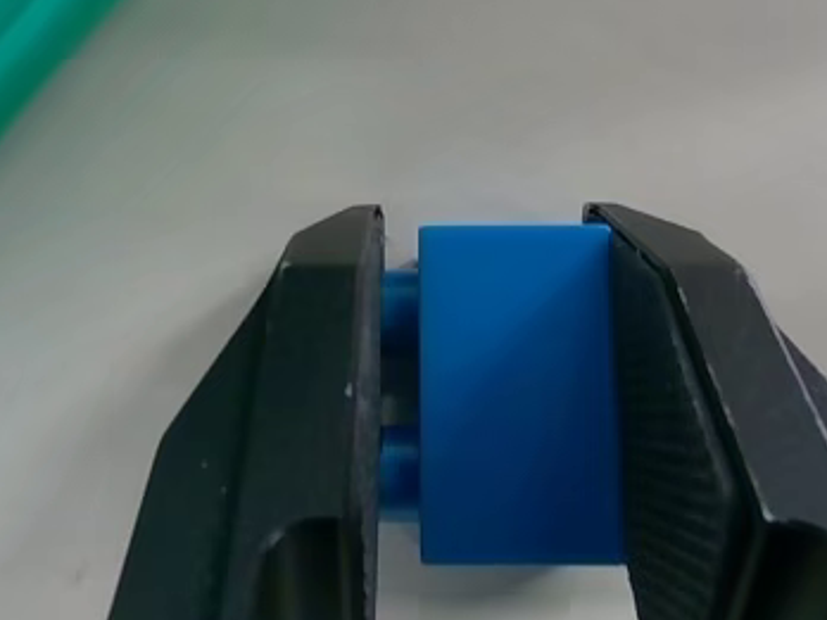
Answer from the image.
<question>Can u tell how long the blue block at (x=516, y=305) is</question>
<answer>3.0 centimetres</answer>
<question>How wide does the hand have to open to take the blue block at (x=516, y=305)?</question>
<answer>1.7 centimetres</answer>
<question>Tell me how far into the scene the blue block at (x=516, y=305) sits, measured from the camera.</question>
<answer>8.6 centimetres</answer>
